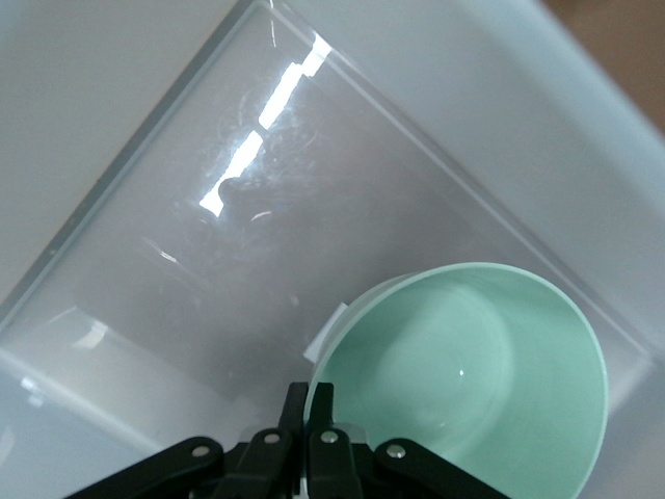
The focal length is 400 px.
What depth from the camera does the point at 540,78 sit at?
0.666ft

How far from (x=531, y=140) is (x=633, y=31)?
0.075 m

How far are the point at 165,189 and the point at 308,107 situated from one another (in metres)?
0.079

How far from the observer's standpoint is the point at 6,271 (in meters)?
0.187

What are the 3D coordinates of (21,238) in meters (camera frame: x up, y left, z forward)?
(0.007, 0.147, 0.187)

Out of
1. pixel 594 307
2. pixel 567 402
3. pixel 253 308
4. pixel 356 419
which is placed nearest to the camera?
pixel 567 402

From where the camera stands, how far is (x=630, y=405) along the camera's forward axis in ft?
0.764

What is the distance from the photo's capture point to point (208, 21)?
181 millimetres

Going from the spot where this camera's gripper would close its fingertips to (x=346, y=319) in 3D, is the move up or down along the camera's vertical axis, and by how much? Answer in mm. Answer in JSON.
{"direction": "up", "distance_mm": 37}

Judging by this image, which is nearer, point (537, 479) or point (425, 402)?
point (537, 479)

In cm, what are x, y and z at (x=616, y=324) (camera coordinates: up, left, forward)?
(-4.1, -16.1, 22.9)

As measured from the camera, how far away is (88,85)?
0.595 ft

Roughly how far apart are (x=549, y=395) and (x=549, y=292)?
5.1 centimetres

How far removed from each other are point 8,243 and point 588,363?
0.838 feet

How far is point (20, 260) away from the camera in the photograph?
18.8 centimetres

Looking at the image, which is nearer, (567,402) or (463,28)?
(567,402)

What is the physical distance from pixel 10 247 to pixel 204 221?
0.089 meters

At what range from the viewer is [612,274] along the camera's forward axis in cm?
22.4

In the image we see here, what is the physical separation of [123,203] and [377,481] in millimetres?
164

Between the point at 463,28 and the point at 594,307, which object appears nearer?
the point at 463,28

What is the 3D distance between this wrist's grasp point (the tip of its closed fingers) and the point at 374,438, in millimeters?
43

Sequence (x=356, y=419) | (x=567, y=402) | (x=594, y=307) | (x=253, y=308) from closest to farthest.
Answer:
(x=567, y=402) → (x=356, y=419) → (x=253, y=308) → (x=594, y=307)

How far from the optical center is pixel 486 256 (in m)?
0.214

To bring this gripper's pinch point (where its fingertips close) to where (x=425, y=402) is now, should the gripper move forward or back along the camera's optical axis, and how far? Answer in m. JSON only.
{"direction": "forward", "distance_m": 0.026}

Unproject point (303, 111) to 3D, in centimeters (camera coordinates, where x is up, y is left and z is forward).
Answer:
(6.8, 1.5, 19.3)

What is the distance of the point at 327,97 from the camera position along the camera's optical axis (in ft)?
0.632

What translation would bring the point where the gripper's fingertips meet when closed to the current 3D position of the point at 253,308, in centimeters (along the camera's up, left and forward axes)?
(3.5, 3.2, 4.1)
